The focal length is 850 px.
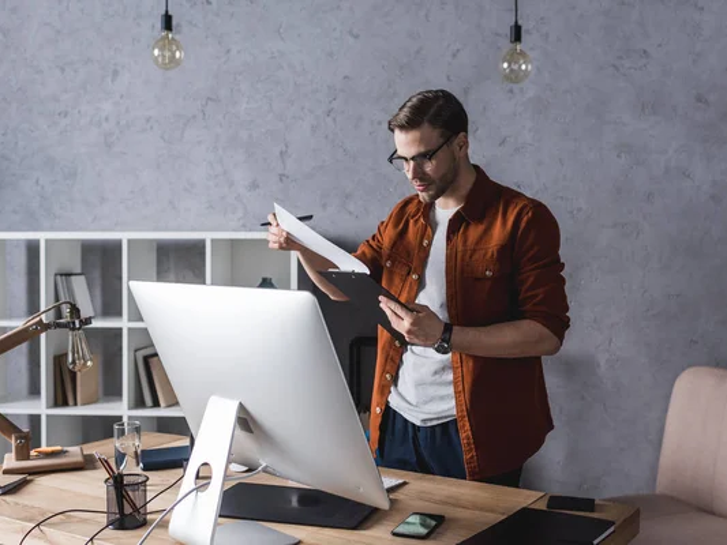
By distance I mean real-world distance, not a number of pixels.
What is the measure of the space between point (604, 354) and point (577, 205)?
1.95ft

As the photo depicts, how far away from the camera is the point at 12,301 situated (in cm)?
394

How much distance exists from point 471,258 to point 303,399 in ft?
2.99

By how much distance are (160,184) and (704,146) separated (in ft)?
7.43

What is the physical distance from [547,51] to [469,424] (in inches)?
72.1

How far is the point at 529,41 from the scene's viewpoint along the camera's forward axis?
3.39 m

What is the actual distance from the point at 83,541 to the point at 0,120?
299 cm

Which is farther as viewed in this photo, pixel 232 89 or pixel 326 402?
pixel 232 89

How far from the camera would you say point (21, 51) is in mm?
3925

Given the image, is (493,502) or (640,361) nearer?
(493,502)

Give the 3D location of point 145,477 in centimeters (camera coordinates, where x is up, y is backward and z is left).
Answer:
(-38, -159, 41)

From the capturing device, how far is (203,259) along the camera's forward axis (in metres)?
3.79

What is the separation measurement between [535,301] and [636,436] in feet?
4.91

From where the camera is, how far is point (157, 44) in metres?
3.06

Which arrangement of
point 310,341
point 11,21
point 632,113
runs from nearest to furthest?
point 310,341, point 632,113, point 11,21

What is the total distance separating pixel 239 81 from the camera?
3.74m

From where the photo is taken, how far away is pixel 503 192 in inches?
87.3

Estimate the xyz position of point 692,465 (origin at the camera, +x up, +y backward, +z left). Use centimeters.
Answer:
(-65, -290, -111)

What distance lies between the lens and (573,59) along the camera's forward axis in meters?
3.33

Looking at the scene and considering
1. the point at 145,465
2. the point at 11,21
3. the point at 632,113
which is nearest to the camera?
the point at 145,465

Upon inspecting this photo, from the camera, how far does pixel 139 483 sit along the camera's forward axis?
5.14ft

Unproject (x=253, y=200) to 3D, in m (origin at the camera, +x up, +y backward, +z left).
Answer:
(0.31, -3.73, 0.48)
